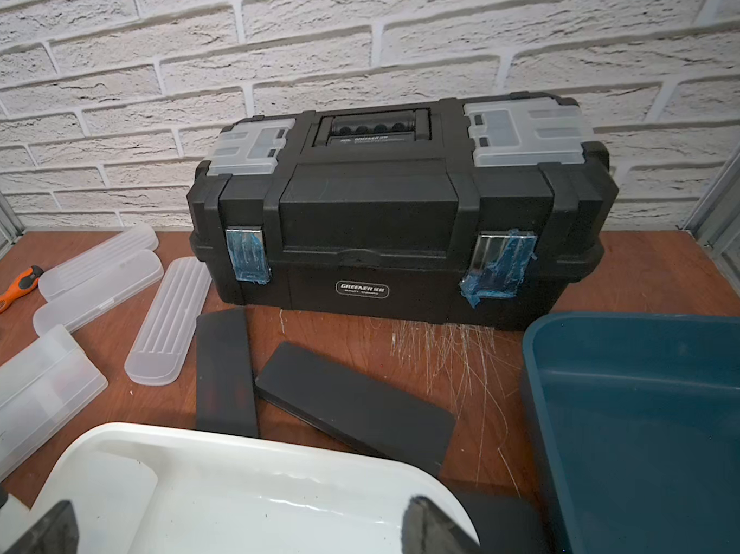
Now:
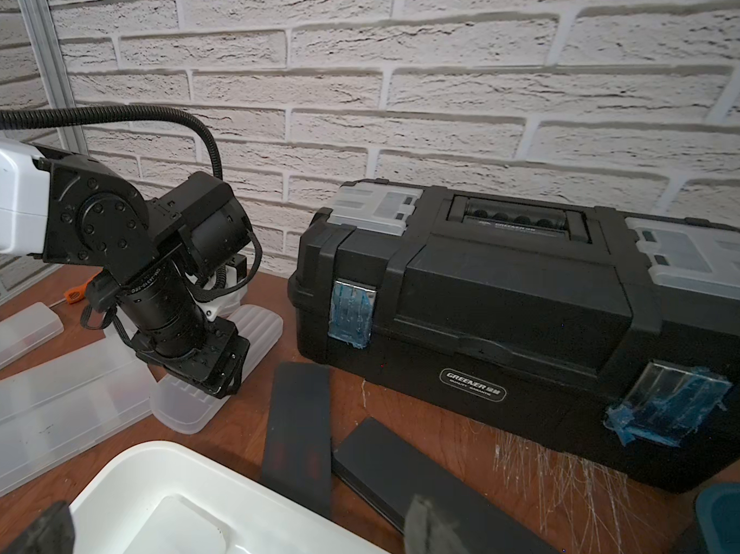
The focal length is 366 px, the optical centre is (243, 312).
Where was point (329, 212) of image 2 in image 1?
[207, 164]
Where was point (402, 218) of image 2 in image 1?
[274, 154]
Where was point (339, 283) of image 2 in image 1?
[229, 231]
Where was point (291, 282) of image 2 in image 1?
[192, 240]
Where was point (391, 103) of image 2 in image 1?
[249, 36]
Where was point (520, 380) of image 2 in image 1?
[395, 276]
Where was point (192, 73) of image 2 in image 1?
[49, 44]
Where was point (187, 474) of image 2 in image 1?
[128, 437]
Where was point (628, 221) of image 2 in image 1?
[466, 108]
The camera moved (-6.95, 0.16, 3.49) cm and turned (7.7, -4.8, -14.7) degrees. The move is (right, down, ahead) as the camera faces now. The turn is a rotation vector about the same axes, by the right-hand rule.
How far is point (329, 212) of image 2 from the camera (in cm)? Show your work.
Match in image 1: (207, 164)
Lens distortion: small, but non-square pixels can throw off triangulation
Estimated depth ≈ 42.5 cm
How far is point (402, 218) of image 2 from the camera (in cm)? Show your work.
Match in image 1: (274, 154)
Lens distortion: small, but non-square pixels can throw off triangulation
Estimated depth ≈ 40.7 cm
